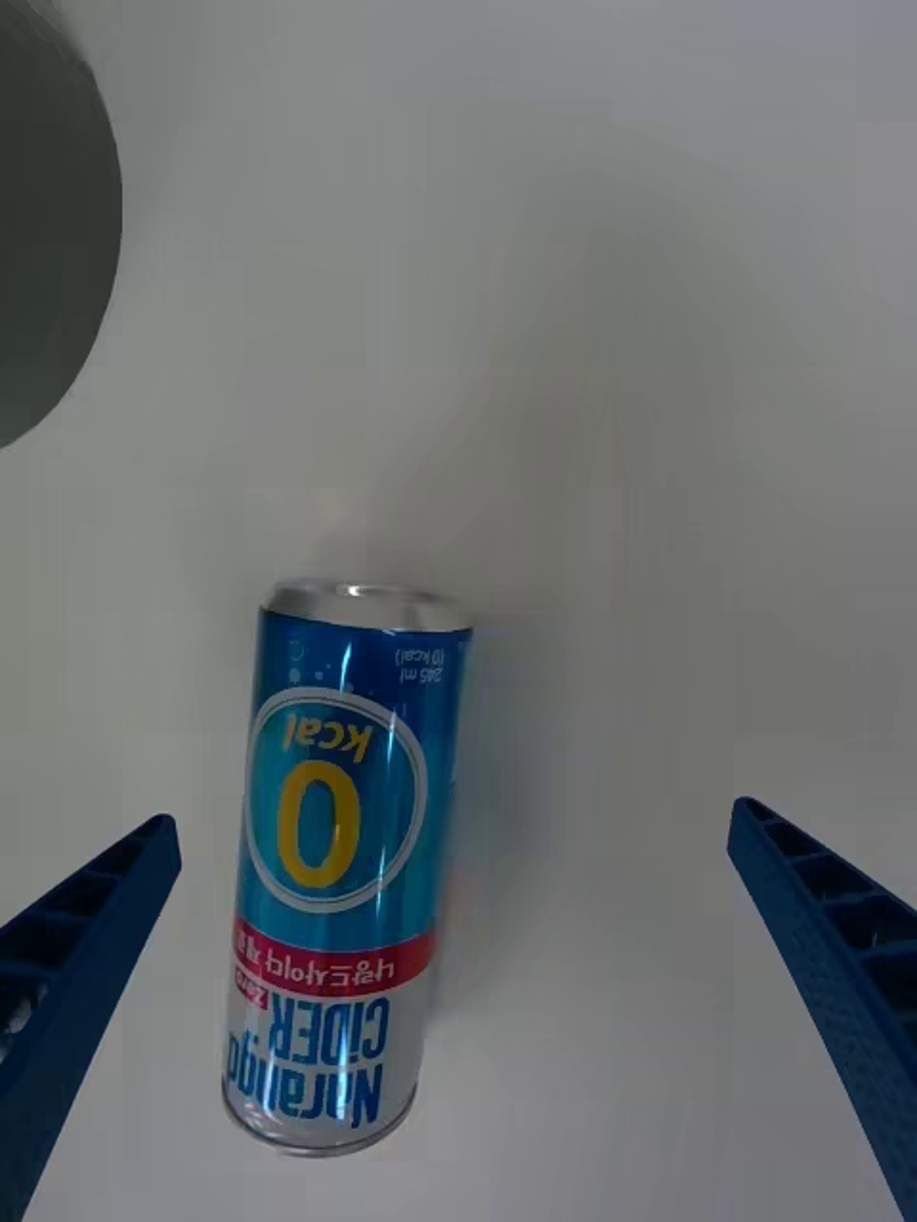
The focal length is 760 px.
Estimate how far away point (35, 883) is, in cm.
27.4
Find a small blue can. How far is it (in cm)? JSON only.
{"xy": [342, 869], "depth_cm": 16.7}
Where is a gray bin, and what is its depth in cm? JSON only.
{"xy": [39, 251], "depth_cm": 21.7}
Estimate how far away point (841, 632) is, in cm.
17.1
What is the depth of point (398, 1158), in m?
0.223
